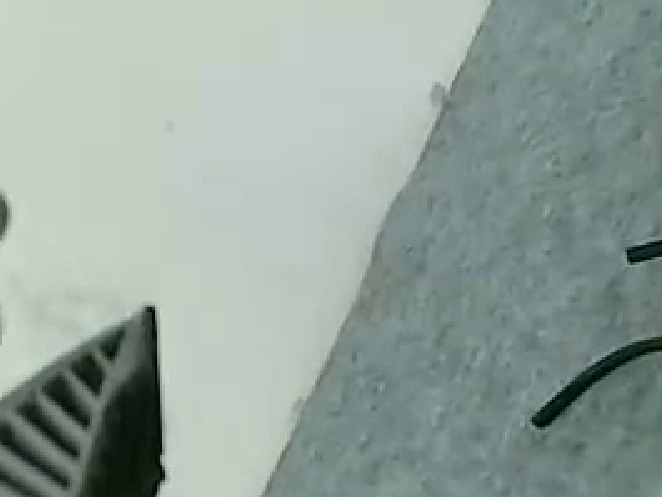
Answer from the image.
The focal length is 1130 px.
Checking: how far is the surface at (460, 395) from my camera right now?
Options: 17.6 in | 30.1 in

17.6 in

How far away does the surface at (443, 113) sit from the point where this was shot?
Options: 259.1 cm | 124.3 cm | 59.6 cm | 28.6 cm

59.6 cm

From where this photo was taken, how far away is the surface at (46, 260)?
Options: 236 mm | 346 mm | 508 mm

508 mm

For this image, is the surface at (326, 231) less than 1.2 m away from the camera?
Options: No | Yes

Yes

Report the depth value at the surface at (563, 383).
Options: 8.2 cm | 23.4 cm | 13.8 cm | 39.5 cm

39.5 cm

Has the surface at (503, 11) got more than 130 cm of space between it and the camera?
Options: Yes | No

No

